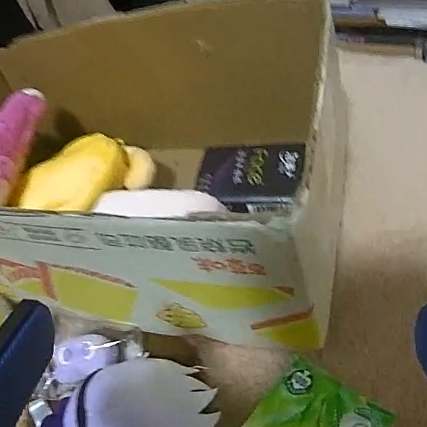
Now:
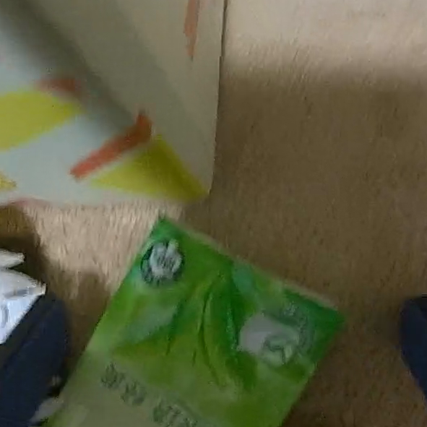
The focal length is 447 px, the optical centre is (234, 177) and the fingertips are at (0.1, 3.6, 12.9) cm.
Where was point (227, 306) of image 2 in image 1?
[334, 407]
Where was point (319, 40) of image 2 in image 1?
[397, 254]
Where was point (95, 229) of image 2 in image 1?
[245, 359]
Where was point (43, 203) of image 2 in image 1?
[210, 339]
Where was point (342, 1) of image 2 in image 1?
[414, 228]
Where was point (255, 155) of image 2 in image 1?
[351, 323]
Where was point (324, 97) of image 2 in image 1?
[395, 290]
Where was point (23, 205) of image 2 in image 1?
[191, 338]
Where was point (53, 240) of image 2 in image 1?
[212, 362]
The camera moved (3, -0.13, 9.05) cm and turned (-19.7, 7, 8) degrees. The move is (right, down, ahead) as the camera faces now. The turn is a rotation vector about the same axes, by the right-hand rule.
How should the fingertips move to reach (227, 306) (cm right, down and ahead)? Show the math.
Same point in image 1: (334, 407)
Lens distortion: too large to triangulate
Depth ≈ 10.0 cm
Right of the camera = (x - centre x) · depth / focal length = (227 - 234) · 10.0 / 447 = -0.2 cm
Down from the camera = (y - centre y) · depth / focal length = (306 - 177) · 10.0 / 447 = 2.9 cm
From the fingertips = (right, down, depth) - fingertips = (-0.2, 2.9, 10.0) - (0.1, 3.6, 12.9) = (-0.3, -0.7, -2.9) cm
Between the fingers? maybe
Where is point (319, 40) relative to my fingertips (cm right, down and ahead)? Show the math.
Same point in image 1: (397, 254)
Lens distortion: too large to triangulate
Depth ≈ 14.8 cm
Right of the camera ≈ 2.9 cm
Down from the camera ≈ -4.8 cm
From the fingertips = (right, down, depth) - fingertips = (2.9, -4.8, 14.8) - (0.1, 3.6, 12.9) = (2.8, -8.4, 1.9) cm
Between the fingers? no
